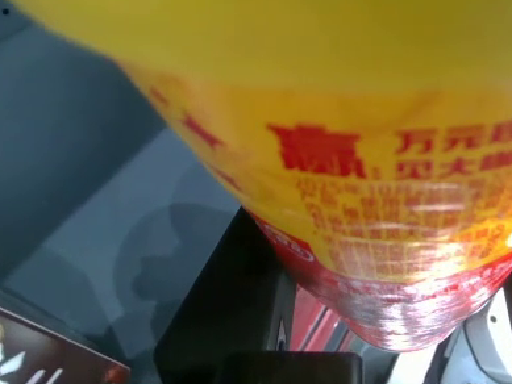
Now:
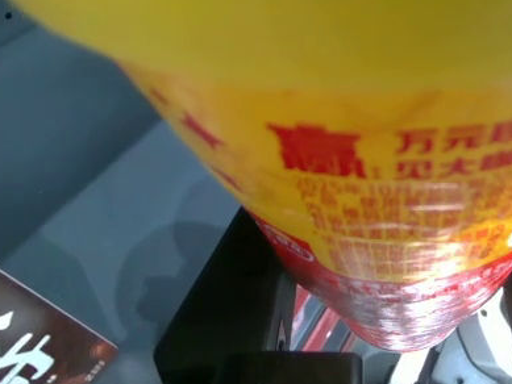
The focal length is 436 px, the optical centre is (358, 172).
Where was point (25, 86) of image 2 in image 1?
[24, 87]
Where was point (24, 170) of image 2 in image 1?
[25, 177]
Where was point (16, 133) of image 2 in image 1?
[16, 138]
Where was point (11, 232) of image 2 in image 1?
[14, 244]
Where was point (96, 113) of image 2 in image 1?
[99, 116]
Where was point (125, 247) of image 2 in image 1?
[133, 260]
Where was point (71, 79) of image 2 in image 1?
[72, 80]
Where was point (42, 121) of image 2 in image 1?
[43, 125]
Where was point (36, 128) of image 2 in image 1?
[37, 132]
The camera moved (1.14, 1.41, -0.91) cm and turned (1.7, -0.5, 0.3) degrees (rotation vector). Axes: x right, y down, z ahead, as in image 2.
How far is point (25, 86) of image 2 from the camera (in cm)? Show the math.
Same point in image 1: (24, 87)
Lens distortion: small
Without the rotation = (24, 87) rotated by (-1.7, 0.5, -0.3) degrees = (31, 103)
Disparity in y = 103 - 86 = 17 px
Pixels from centre = 103 - 172 = -69 px
Depth = (focal length × move down - pixels from centre × move ahead) / disparity = (436 × 1.41 - (-69) × (-0.91)) / 17 = (614.76 - 62.79) / 17 = 551.97 / 17 = 32.5 cm
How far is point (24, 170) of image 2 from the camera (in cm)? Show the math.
Same point in image 1: (25, 177)
Lens distortion: small
Without the rotation = (25, 177) rotated by (-1.7, 0.5, -0.3) degrees = (31, 192)
Disparity in y = 192 - 170 = 22 px
Pixels from centre = 192 - 172 = 20 px
Depth = (focal length × move down - pixels from centre × move ahead) / disparity = (436 × 1.41 - 20 × (-0.91)) / 22 = (614.76 - (-18.2)) / 22 = 632.96 / 22 = 28.8 cm
